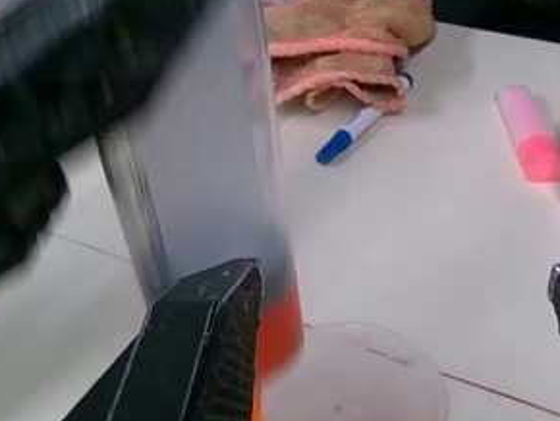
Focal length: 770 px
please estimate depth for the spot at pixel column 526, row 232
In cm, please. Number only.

46

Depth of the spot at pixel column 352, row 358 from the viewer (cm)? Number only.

32

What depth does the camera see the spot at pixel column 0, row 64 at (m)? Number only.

0.13

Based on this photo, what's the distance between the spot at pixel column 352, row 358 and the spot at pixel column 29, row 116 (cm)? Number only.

21

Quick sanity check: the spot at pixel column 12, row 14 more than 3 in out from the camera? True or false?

True.

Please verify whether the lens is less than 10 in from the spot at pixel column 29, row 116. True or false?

True.

